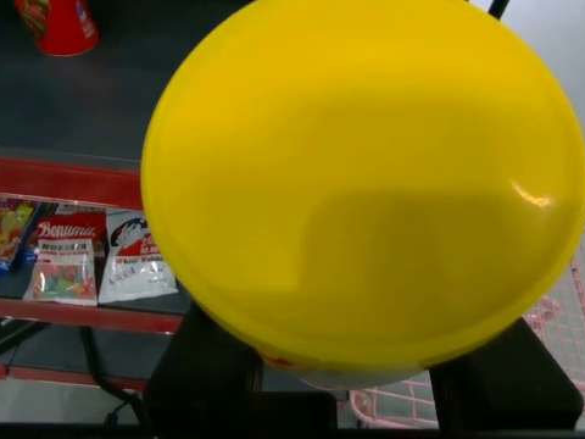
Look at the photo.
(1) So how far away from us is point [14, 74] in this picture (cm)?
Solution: 43.1 cm
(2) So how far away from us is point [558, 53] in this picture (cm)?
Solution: 207.1 cm
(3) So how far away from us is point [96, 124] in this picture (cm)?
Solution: 39.6 cm
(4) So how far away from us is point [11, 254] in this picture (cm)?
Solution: 73.9 cm
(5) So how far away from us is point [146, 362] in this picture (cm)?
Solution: 106.1 cm
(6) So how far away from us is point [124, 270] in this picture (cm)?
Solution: 73.2 cm
